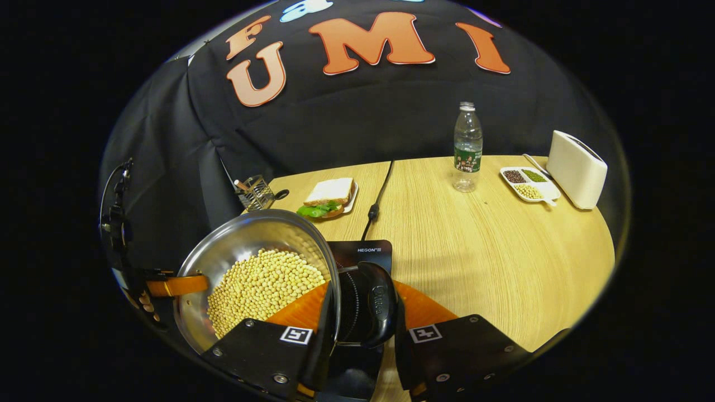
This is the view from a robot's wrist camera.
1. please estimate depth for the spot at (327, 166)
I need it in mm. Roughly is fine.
670mm
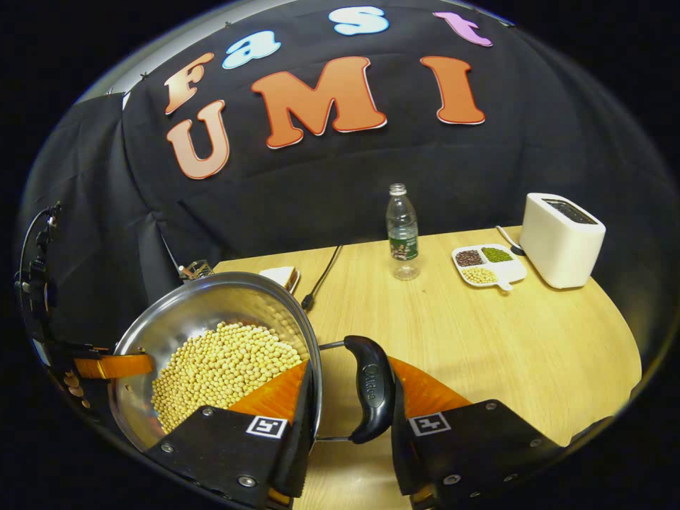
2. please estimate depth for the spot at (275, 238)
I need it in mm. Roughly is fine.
775mm
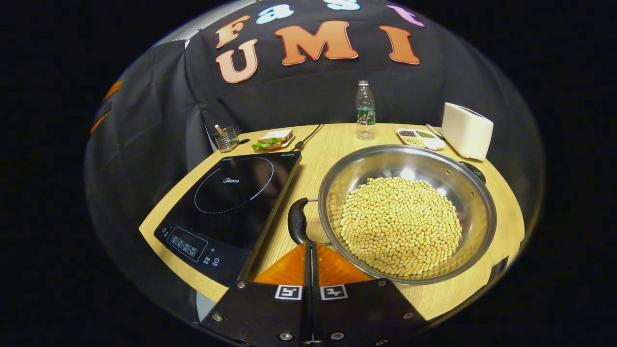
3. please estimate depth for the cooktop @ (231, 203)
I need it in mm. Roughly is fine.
247mm
